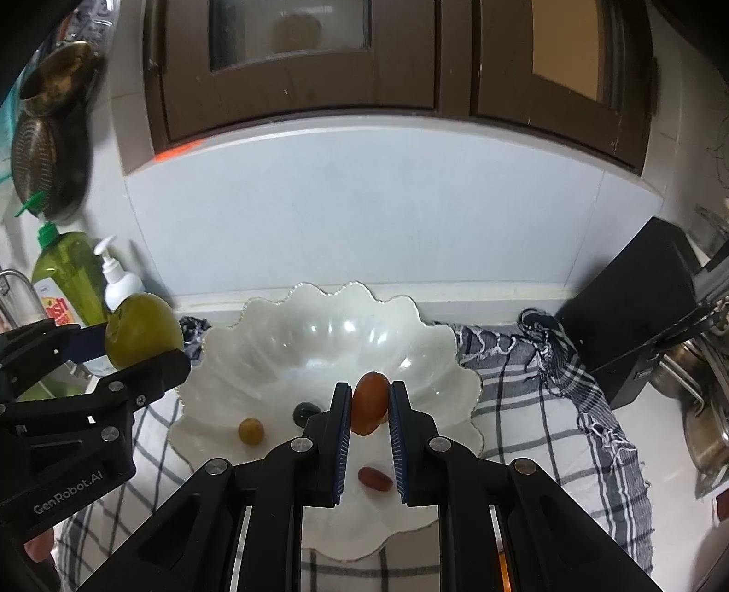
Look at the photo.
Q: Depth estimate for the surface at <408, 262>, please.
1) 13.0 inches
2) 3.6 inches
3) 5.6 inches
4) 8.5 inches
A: 1
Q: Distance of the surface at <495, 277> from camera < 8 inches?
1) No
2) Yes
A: 1
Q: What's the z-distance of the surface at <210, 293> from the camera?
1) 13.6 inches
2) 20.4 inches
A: 1
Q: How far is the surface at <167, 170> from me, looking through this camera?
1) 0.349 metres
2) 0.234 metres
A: 2
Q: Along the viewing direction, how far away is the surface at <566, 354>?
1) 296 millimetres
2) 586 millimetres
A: 1
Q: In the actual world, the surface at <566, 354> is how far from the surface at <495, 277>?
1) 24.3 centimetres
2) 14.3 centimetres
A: 2
